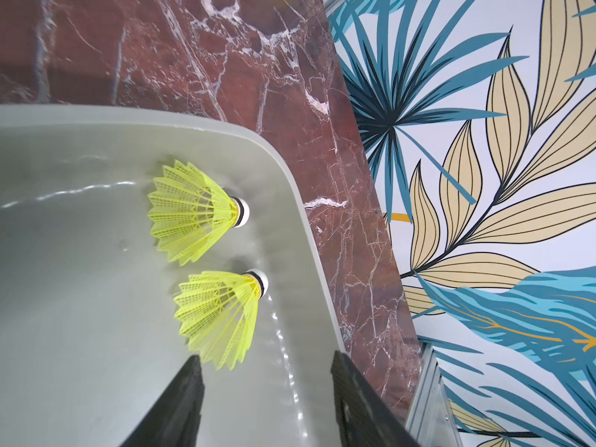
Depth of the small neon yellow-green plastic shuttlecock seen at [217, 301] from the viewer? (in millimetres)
211 millimeters
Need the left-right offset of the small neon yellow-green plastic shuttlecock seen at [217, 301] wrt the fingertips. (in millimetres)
Left: 42 millimeters
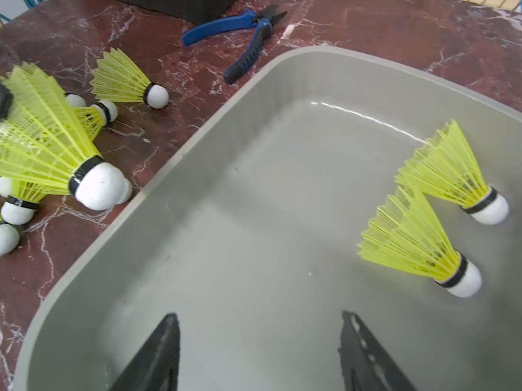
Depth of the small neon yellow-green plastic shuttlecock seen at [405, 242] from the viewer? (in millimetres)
202 millimeters
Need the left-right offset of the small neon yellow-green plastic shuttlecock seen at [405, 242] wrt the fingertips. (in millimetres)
Right: 98 millimeters
